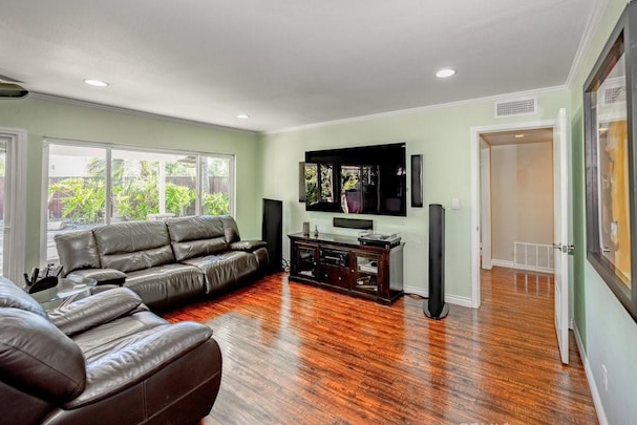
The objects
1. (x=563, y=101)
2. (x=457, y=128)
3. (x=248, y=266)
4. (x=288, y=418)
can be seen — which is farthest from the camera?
(x=248, y=266)

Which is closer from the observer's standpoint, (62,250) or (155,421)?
(155,421)

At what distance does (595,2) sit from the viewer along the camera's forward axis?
1.77 m

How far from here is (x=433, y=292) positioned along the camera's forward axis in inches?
133

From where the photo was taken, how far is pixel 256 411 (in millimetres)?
1955

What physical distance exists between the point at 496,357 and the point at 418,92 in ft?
8.57

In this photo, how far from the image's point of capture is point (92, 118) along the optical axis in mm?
4006

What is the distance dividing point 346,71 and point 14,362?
2.76 meters

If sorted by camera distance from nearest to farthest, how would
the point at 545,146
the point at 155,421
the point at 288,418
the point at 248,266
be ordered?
the point at 155,421
the point at 288,418
the point at 248,266
the point at 545,146

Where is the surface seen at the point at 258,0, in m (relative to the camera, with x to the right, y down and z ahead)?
(-0.33, -1.17, 1.78)

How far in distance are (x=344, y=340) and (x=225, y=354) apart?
3.40 ft

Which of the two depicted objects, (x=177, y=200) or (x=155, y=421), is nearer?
(x=155, y=421)

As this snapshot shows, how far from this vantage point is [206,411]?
1.82 m

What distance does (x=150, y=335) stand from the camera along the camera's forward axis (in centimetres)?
170

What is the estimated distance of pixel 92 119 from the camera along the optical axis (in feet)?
13.1

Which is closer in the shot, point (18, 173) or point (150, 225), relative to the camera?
point (18, 173)

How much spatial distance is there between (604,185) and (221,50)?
101 inches

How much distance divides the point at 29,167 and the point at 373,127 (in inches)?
161

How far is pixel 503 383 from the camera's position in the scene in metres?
2.21

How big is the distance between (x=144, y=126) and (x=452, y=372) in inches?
183

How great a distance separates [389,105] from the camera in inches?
154

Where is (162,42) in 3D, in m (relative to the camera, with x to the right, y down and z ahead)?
(-1.11, -1.21, 2.30)

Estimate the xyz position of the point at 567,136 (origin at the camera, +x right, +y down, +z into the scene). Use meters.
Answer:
(1.95, -0.59, 2.48)
